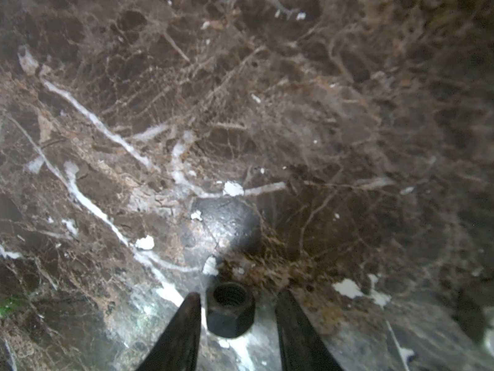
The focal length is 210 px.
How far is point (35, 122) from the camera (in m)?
0.124
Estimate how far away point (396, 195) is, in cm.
8.0
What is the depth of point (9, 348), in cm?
16.3
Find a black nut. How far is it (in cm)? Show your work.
Location: (230, 299)
Edges: (207, 310), (254, 310)
Apparent span = 254 - 207 = 47 px
Actual span ≈ 2.0 cm
Depth = focal length * actual span / apparent span = 210 * 2.0 / 47 = 8.9 cm
